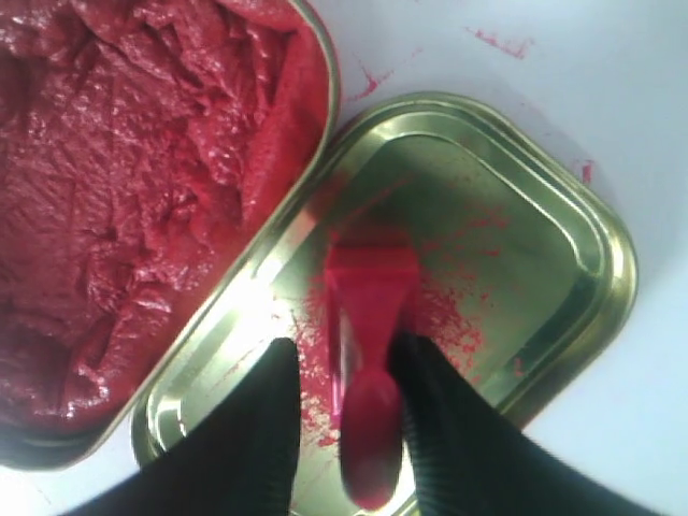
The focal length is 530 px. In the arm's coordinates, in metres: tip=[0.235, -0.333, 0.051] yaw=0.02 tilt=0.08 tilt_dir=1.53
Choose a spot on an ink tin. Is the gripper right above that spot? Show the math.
Ink tin: pixel (328, 87)
Where the gripper would land: (349, 375)
Error right in the picture ≈ -0.005 m
Error up in the picture ≈ 0.062 m
Picture right, in the arm's axes = (cos(yaw), sin(yaw)) = (cos(0.02), sin(0.02)) = (1.000, 0.020)
Picture up, in the arm's axes = (-sin(yaw), cos(yaw)) = (-0.020, 1.000)
Move = error right × picture right + error up × picture up = -0.005 × (1.000, 0.020) + 0.062 × (-0.020, 1.000) = (-0.006, 0.062) m
Goal = tip + move = (0.235, -0.333) + (-0.006, 0.062) = (0.229, -0.271) m
Length of the move = √((-0.006)² + 0.062²) = 0.062 m
Lined up (within 0.02 m)? 0.062 ≥ 0.02, so no
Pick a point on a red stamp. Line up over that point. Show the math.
Red stamp: pixel (368, 312)
Where the gripper would land: (349, 375)
Error right in the picture ≈ 0.004 m
Error up in the picture ≈ 0.018 m
Picture right, in the arm's axes = (cos(yaw), sin(yaw)) = (cos(0.02), sin(0.02)) = (1.000, 0.020)
Picture up, in the arm's axes = (-sin(yaw), cos(yaw)) = (-0.020, 1.000)
Move = error right × picture right + error up × picture up = 0.004 × (1.000, 0.020) + 0.018 × (-0.020, 1.000) = (0.004, 0.018) m
Goal = tip + move = (0.235, -0.333) + (0.004, 0.018) = (0.239, -0.315) m
Length of the move = √(0.004² + 0.018²) = 0.018 m
Lined up to begin with (within 0.02 m)? 0.018 < 0.02, so yes
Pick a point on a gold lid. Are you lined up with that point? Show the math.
Gold lid: pixel (538, 247)
Where the gripper would land: (349, 375)
Error right in the picture ≈ 0.048 m
Error up in the picture ≈ 0.023 m
Picture right, in the arm's axes = (cos(yaw), sin(yaw)) = (cos(0.02), sin(0.02)) = (1.000, 0.020)
Picture up, in the arm's axes = (-sin(yaw), cos(yaw)) = (-0.020, 1.000)
Move = error right × picture right + error up × picture up = 0.048 × (1.000, 0.020) + 0.023 × (-0.020, 1.000) = (0.048, 0.024) m
Goal = tip + move = (0.235, -0.333) + (0.048, 0.024) = (0.283, -0.309) m
Length of the move = √(0.048² + 0.024²) = 0.054 m
Lined up (within 0.02 m)? 0.054 ≥ 0.02, so no
